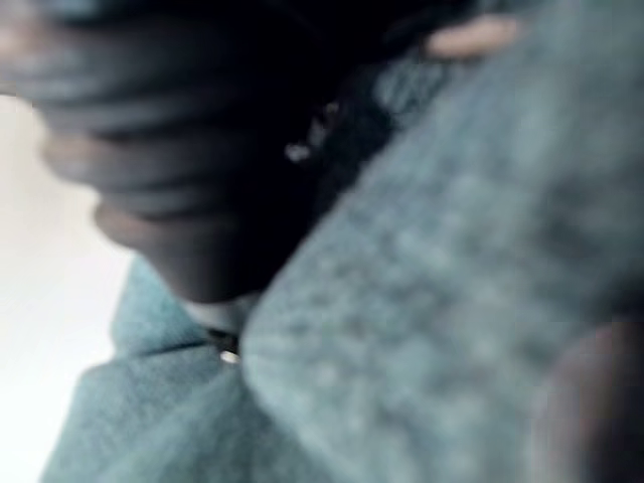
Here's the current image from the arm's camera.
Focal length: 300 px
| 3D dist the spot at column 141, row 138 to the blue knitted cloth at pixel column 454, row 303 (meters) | 0.07 |
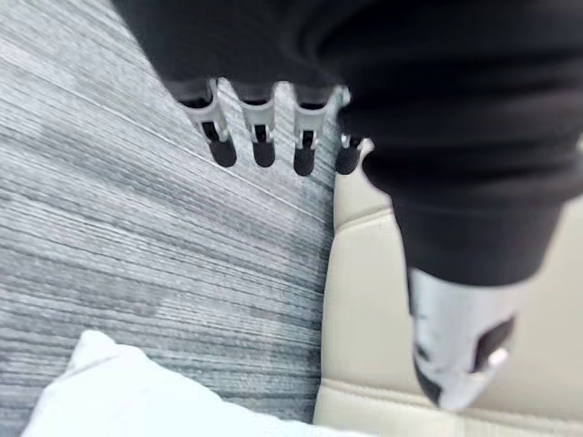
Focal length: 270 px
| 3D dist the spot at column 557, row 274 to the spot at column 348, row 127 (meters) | 0.20 |
